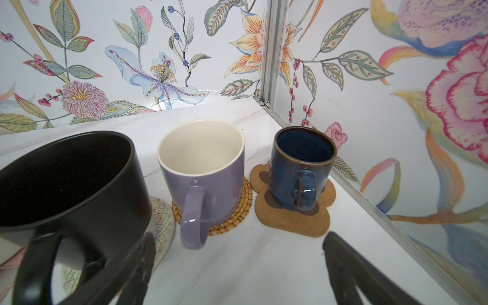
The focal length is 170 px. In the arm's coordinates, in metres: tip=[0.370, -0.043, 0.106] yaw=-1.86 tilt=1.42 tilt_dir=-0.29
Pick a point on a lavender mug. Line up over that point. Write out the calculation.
Lavender mug: at (200, 151)
Going straight down, the gripper lands at: (236, 300)
Gap right in the picture: about -0.044 m
Gap up in the picture: about 0.128 m
Picture right, in the arm's axes = (cos(yaw), sin(yaw)) = (cos(-1.86), sin(-1.86)) = (-0.285, -0.958)
Picture up, in the arm's axes = (-sin(yaw), cos(yaw)) = (0.958, -0.285)
Move = gap right * picture right + gap up * picture up = -0.044 * (-0.285, -0.958) + 0.128 * (0.958, -0.285) = (0.135, 0.006) m
Goal = tip + move = (0.370, -0.043) + (0.135, 0.006) = (0.505, -0.037) m
Length of the move = sqrt(0.135^2 + 0.006^2) = 0.135 m
Lined up to begin with (within 0.02 m)? 0.135 >= 0.02, so no
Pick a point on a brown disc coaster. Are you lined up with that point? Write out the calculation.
Brown disc coaster: at (222, 228)
Going straight down, the gripper lands at: (236, 300)
Gap right in the picture: about -0.015 m
Gap up in the picture: about 0.060 m
Picture right, in the arm's axes = (cos(yaw), sin(yaw)) = (cos(-1.86), sin(-1.86)) = (-0.285, -0.958)
Picture up, in the arm's axes = (-sin(yaw), cos(yaw)) = (0.958, -0.285)
Move = gap right * picture right + gap up * picture up = -0.015 * (-0.285, -0.958) + 0.060 * (0.958, -0.285) = (0.062, -0.003) m
Goal = tip + move = (0.370, -0.043) + (0.062, -0.003) = (0.432, -0.046) m
Length of the move = sqrt(0.062^2 + (-0.003)^2) = 0.062 m
Lined up (within 0.02 m)? 0.062 >= 0.02, so no
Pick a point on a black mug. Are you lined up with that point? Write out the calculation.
Black mug: at (77, 210)
Going straight down, the gripper lands at: (236, 300)
Gap right in the picture: about -0.092 m
Gap up in the picture: about 0.013 m
Picture right, in the arm's axes = (cos(yaw), sin(yaw)) = (cos(-1.86), sin(-1.86)) = (-0.285, -0.958)
Picture up, in the arm's axes = (-sin(yaw), cos(yaw)) = (0.958, -0.285)
Move = gap right * picture right + gap up * picture up = -0.092 * (-0.285, -0.958) + 0.013 * (0.958, -0.285) = (0.039, 0.084) m
Goal = tip + move = (0.370, -0.043) + (0.039, 0.084) = (0.409, 0.041) m
Length of the move = sqrt(0.039^2 + 0.084^2) = 0.093 m
Lined up (within 0.02 m)? 0.093 >= 0.02, so no
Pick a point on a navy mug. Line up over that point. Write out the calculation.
Navy mug: at (304, 151)
Going straight down, the gripper lands at: (236, 300)
Gap right in the picture: about 0.086 m
Gap up in the picture: about 0.119 m
Picture right, in the arm's axes = (cos(yaw), sin(yaw)) = (cos(-1.86), sin(-1.86)) = (-0.285, -0.958)
Picture up, in the arm's axes = (-sin(yaw), cos(yaw)) = (0.958, -0.285)
Move = gap right * picture right + gap up * picture up = 0.086 * (-0.285, -0.958) + 0.119 * (0.958, -0.285) = (0.089, -0.116) m
Goal = tip + move = (0.370, -0.043) + (0.089, -0.116) = (0.459, -0.159) m
Length of the move = sqrt(0.089^2 + (-0.116)^2) = 0.146 m
Lined up to begin with (within 0.02 m)? 0.146 >= 0.02, so no
